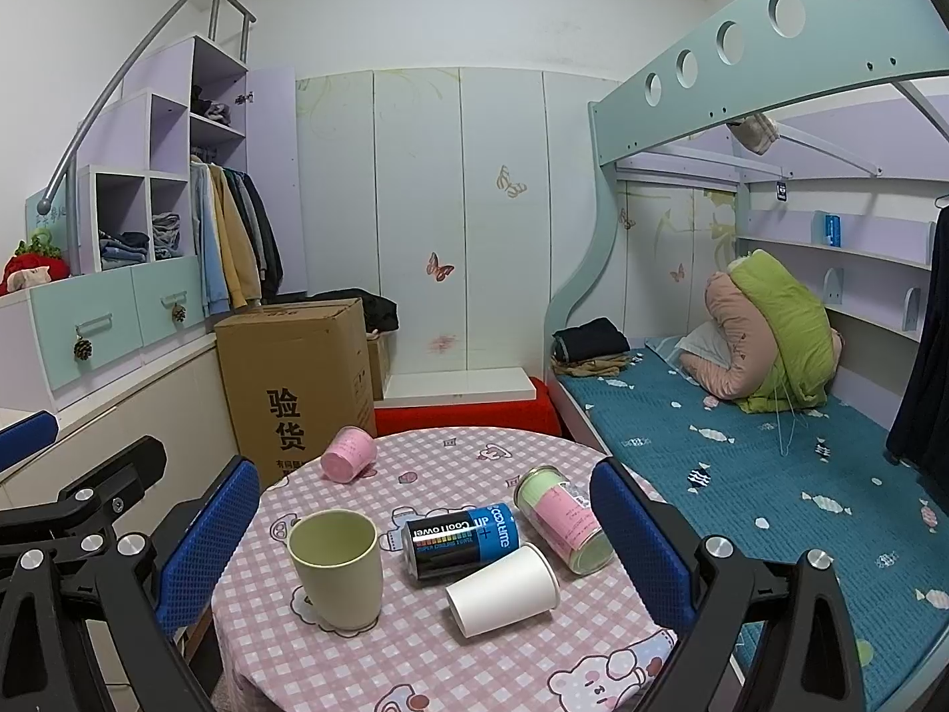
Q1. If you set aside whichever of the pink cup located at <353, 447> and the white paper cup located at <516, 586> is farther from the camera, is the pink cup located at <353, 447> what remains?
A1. no

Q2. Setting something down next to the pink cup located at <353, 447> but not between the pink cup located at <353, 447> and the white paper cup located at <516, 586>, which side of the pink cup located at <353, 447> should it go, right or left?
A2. left

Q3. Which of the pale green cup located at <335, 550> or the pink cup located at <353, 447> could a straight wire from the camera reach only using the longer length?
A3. the pink cup

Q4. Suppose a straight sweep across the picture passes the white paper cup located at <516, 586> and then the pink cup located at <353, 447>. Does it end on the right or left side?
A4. left

